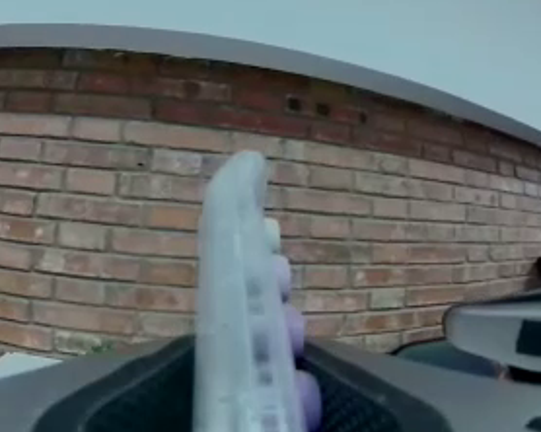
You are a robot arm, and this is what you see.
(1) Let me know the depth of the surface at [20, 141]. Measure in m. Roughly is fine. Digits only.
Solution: 0.49
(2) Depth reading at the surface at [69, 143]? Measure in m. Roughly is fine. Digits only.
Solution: 0.52
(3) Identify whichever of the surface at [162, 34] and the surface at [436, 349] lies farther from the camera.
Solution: surface at [436, 349]
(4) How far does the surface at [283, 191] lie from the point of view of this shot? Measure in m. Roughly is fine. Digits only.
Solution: 0.65
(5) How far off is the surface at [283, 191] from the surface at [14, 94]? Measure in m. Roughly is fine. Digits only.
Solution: 0.66
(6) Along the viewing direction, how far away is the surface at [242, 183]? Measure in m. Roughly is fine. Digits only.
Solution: 0.12
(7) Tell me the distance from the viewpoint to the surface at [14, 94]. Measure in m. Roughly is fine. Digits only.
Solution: 0.48
